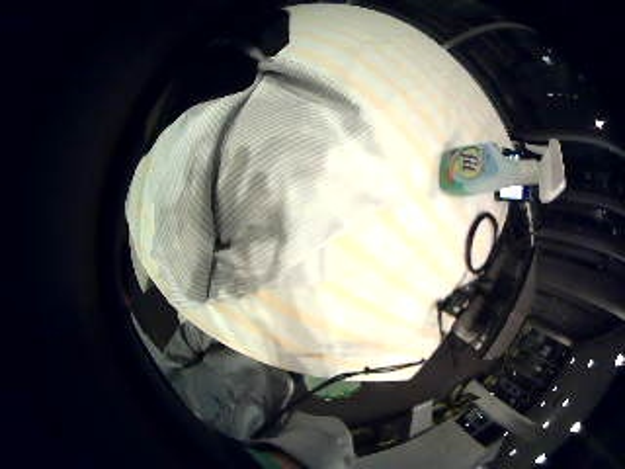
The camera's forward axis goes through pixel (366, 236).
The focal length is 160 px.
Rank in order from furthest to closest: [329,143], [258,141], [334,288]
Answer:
[334,288]
[329,143]
[258,141]

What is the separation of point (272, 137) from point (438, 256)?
31.7 cm

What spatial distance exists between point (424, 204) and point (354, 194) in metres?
0.122

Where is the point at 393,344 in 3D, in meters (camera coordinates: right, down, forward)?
(0.056, 0.225, 0.280)

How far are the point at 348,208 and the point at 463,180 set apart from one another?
0.595 feet

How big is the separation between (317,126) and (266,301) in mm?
235

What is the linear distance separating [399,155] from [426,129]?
0.085 meters

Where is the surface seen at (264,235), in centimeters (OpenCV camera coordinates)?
(-11.3, -0.1, 15.5)

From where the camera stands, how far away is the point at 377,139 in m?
0.193

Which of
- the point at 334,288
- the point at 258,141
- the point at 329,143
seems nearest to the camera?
the point at 258,141

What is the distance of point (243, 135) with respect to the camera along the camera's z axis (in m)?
0.120

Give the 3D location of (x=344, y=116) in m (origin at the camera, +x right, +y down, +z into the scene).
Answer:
(-0.028, -0.155, 0.167)

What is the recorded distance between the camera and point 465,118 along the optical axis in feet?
0.841

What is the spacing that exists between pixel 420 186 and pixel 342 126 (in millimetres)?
148

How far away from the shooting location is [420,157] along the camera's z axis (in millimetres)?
229

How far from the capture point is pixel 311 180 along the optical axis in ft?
0.556

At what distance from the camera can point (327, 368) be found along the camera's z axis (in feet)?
0.753

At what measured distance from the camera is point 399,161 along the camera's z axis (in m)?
0.216

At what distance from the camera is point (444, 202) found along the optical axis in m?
0.262

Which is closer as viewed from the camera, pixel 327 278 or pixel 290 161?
pixel 290 161

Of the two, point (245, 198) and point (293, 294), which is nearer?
point (245, 198)

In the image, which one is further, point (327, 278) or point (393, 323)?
point (393, 323)

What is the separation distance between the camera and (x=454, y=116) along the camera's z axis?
243mm
